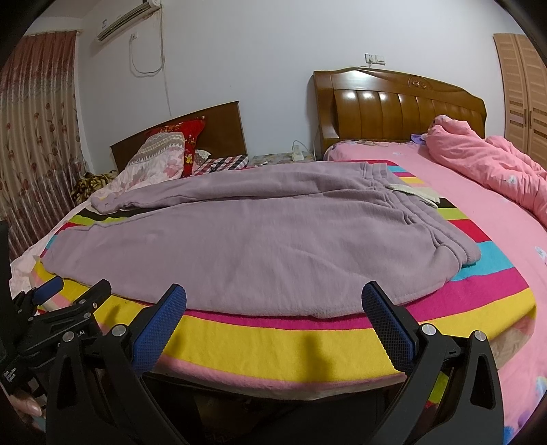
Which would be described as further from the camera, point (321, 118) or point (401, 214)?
point (321, 118)

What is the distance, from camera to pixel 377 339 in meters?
0.137

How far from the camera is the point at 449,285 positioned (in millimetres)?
163

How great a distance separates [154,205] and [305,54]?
1.621 m

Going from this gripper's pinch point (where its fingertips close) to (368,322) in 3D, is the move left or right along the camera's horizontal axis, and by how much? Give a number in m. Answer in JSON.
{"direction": "right", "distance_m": 0.077}

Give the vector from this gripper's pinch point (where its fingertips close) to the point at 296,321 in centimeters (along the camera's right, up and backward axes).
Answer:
(1.7, -4.5, -3.8)

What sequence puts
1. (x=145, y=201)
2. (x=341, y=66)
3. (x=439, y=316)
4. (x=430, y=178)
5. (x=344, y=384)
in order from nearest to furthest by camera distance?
(x=344, y=384) → (x=439, y=316) → (x=145, y=201) → (x=430, y=178) → (x=341, y=66)

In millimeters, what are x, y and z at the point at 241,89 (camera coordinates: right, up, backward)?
(-270, 1105, -1425)

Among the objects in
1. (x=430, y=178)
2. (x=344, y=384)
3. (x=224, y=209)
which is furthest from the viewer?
(x=430, y=178)

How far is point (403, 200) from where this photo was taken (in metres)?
0.297

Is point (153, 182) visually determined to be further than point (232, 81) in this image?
No

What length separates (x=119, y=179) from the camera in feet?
4.376

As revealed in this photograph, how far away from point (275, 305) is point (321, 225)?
137 millimetres

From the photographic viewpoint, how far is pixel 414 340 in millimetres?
59

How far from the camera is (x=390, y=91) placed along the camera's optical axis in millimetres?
1210

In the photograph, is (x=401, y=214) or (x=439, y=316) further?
(x=401, y=214)

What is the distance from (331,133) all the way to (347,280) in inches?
58.76

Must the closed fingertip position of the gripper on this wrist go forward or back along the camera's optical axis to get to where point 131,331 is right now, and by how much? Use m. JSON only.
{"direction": "back", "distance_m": 0.065}

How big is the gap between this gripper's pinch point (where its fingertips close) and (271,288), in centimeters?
7.1

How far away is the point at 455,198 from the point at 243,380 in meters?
0.773

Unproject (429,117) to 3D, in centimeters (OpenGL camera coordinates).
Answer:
(127.0, 89.1, -120.5)

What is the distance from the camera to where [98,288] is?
0.435ft

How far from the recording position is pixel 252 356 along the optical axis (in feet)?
0.470

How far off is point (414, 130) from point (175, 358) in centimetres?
186.8

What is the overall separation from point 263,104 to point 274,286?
1656 mm

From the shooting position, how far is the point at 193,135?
1453 millimetres

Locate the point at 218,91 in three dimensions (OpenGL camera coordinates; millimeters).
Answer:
(-462, 1110, -1441)
